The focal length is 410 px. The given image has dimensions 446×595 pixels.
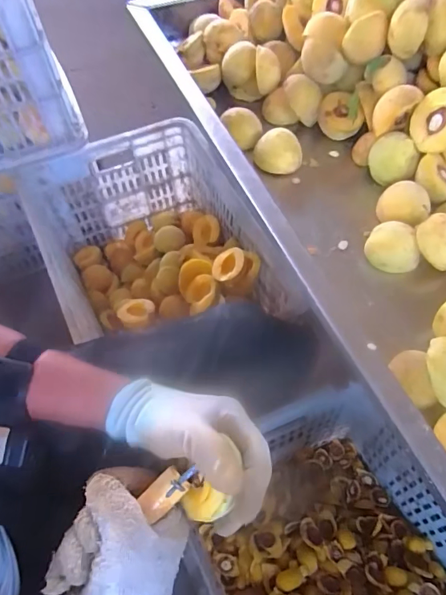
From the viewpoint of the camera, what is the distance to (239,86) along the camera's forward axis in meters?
0.72

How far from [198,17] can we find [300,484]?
82.3cm

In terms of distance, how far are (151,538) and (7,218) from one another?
0.83 m

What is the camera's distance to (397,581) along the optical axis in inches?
20.62

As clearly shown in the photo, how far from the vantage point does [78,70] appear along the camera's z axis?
1.77m

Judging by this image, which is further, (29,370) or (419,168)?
(419,168)

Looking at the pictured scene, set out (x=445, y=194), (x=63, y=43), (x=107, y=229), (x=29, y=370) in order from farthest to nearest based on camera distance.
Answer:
(x=63, y=43) > (x=107, y=229) > (x=445, y=194) > (x=29, y=370)

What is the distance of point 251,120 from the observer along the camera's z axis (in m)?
0.66

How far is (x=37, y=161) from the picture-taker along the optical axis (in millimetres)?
866

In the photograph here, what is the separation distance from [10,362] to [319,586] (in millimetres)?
514

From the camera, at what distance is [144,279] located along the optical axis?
90.3 centimetres

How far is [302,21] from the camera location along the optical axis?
0.69 meters

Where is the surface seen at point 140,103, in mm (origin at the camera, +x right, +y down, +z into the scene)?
(-270, -624, 1575)

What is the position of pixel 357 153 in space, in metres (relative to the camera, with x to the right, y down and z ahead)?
(0.199, -0.197, 0.629)

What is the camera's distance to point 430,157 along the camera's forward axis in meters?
0.57

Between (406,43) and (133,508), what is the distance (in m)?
0.63

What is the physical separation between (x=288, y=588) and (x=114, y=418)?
0.41 metres

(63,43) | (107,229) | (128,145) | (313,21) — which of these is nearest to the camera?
(313,21)

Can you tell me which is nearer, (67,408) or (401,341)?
(67,408)

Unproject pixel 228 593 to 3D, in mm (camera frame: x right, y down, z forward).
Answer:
(9, 453, 560)

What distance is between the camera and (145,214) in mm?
1043

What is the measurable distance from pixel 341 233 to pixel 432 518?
0.42 m

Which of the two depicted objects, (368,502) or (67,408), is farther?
(368,502)
